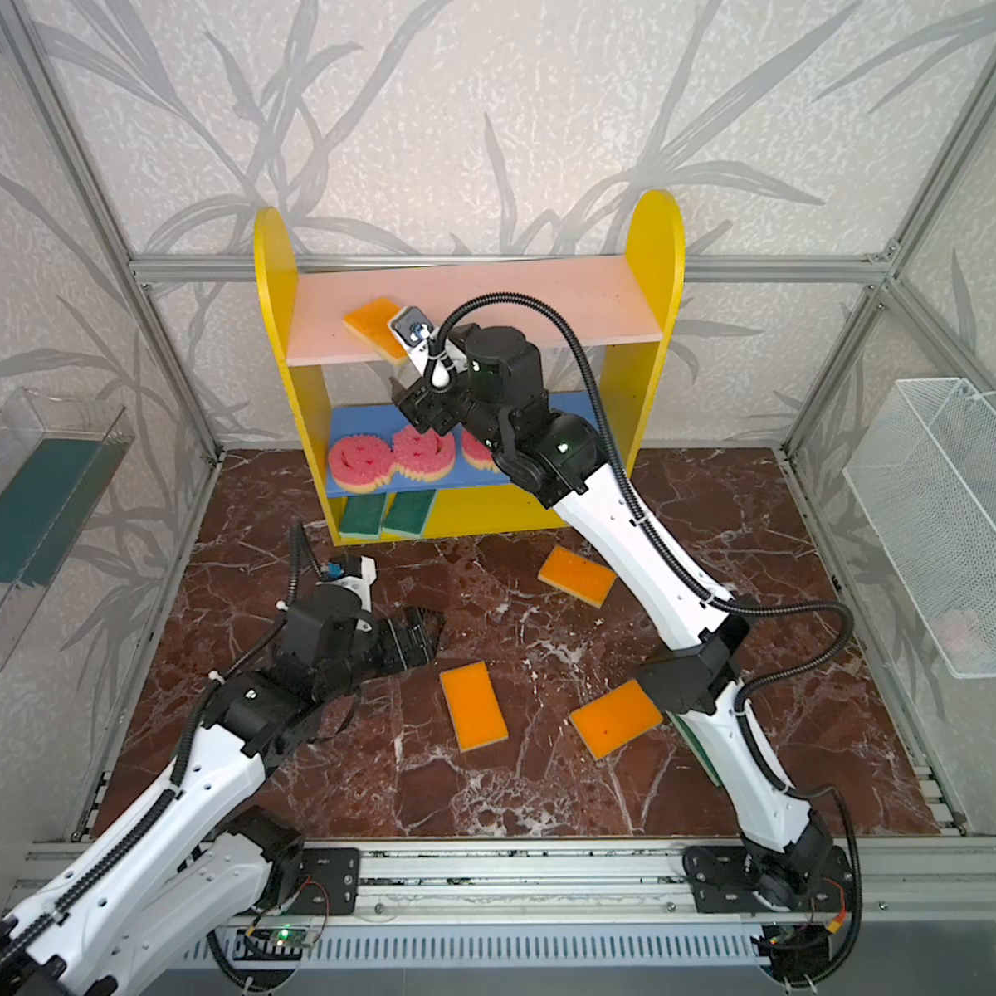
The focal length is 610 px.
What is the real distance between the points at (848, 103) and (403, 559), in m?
0.92
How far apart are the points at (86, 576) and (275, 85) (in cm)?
73.0
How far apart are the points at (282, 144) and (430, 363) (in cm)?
47.4
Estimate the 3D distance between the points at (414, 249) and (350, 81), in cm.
23.7
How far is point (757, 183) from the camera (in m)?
0.89
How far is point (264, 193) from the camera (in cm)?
89.5
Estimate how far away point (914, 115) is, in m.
0.82
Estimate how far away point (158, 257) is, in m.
0.95
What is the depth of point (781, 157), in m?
0.87
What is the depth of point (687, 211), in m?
0.93
